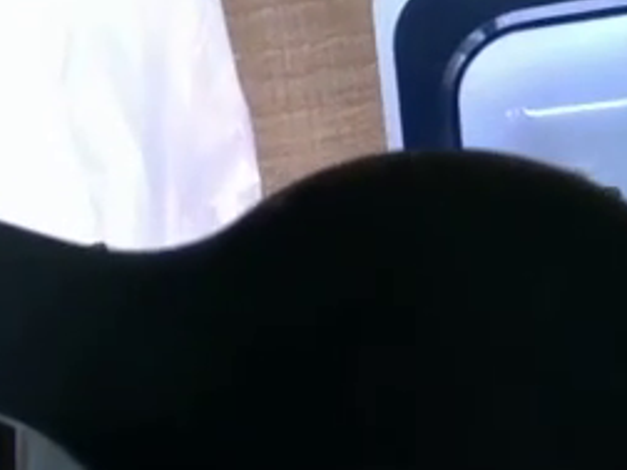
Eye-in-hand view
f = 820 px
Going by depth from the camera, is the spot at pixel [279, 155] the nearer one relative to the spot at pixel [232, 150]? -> No
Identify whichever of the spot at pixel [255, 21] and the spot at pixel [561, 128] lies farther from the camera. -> spot at pixel [255, 21]
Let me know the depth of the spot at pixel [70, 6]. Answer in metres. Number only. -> 0.137
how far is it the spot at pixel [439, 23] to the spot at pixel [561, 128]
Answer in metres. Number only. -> 0.030
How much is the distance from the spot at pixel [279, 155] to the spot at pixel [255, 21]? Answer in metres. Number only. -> 0.036
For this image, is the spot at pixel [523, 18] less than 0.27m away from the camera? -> Yes
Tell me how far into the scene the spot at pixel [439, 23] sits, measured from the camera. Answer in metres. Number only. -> 0.149
